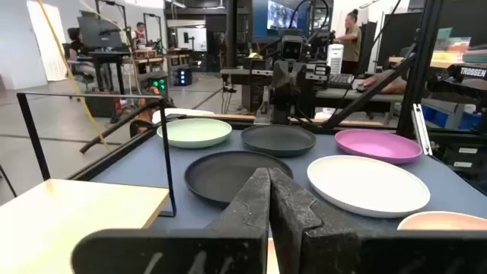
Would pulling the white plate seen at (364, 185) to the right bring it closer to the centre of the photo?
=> No
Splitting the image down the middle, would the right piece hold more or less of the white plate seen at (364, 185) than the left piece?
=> More
